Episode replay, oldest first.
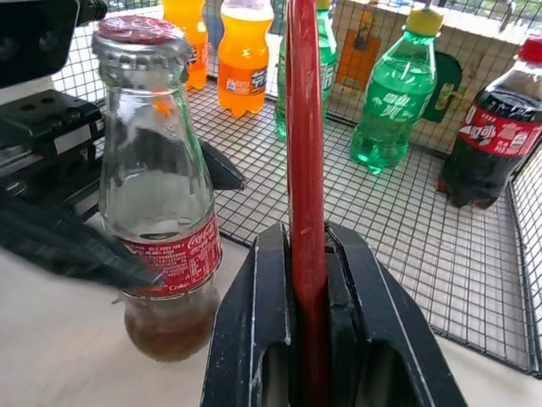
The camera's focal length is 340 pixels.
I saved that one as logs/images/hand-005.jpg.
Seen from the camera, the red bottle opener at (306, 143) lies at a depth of 7 centimeters.
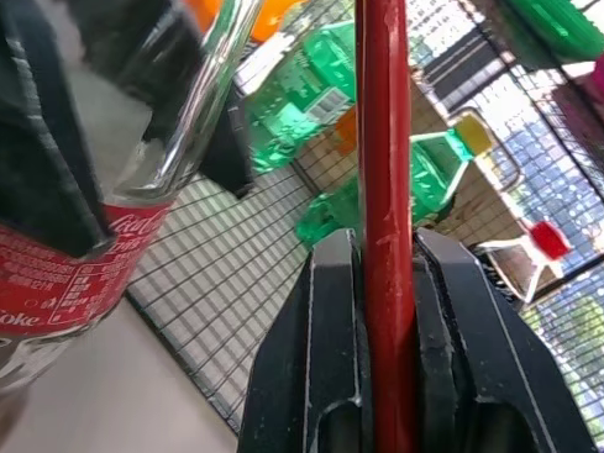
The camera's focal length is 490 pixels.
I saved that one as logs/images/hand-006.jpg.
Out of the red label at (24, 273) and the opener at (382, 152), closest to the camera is the opener.
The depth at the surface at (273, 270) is 32 centimeters.
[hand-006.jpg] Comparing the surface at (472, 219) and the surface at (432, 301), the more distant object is the surface at (472, 219).
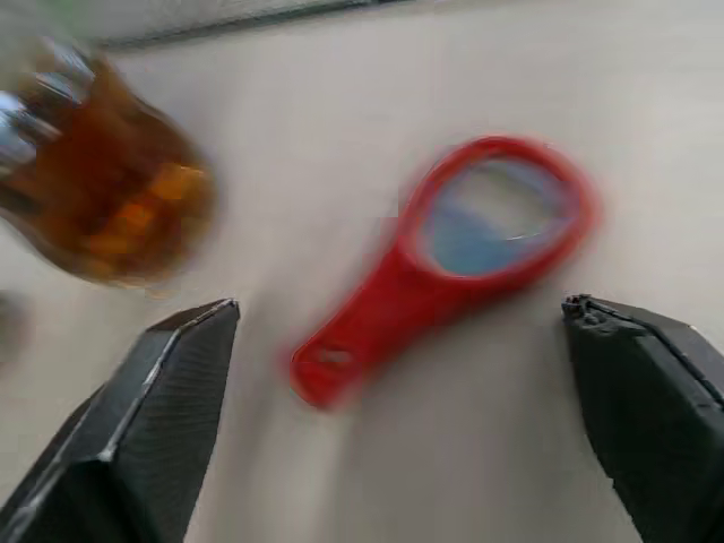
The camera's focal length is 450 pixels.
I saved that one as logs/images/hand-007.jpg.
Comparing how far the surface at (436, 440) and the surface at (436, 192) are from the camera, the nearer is the surface at (436, 440).
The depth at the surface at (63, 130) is 11 centimeters.
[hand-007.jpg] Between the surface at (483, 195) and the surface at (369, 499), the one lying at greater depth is the surface at (483, 195).
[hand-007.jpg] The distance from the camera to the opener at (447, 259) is 11 centimeters.
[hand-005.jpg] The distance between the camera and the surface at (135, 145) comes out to 13 centimeters.
